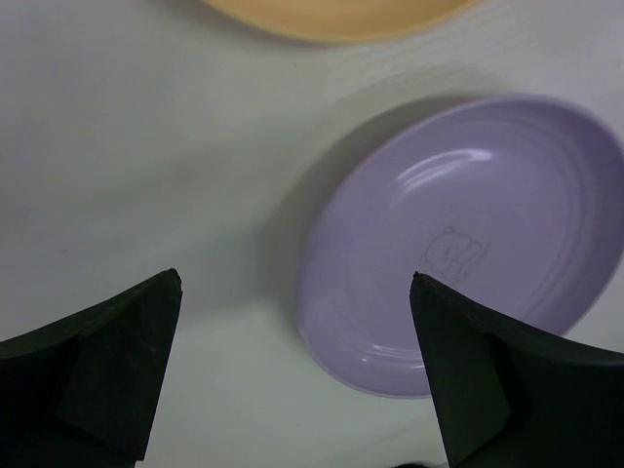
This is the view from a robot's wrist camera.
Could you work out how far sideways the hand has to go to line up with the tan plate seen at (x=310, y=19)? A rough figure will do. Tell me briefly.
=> Something like 5 mm to the right.
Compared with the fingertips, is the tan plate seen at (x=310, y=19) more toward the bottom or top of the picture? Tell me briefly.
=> The tan plate seen at (x=310, y=19) is closer to the top edge than the fingertips.
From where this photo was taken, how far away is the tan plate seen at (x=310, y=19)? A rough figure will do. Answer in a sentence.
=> That's 143 mm.
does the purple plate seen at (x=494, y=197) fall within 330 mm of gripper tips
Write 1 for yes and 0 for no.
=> 1
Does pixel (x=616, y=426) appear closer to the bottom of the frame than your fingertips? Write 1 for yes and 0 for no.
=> 1.
